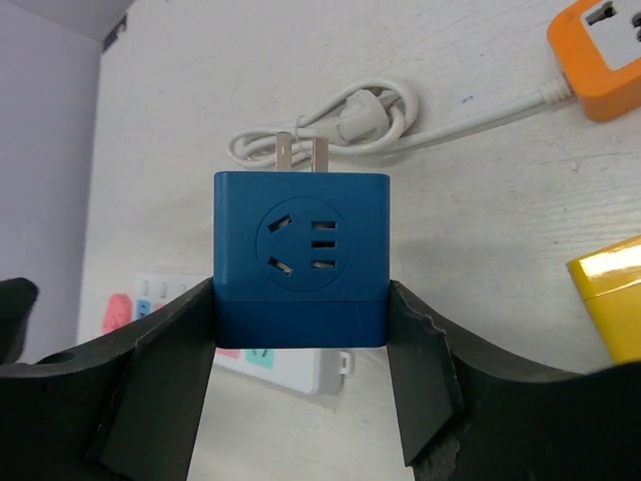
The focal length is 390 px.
[request] Estimate how far from the lens the blue plug at pixel (300, 241) is.
A. 12.8cm B. 22.0cm C. 4.4cm D. 7.5cm
[reply] A
[request] Quick one: depth of pixel (30, 241)?
A. 40.8cm B. 67.7cm
[reply] B
[request] Pixel (432, 275) and pixel (429, 443): which one is nearer to the camera?
A. pixel (432, 275) B. pixel (429, 443)
[reply] B
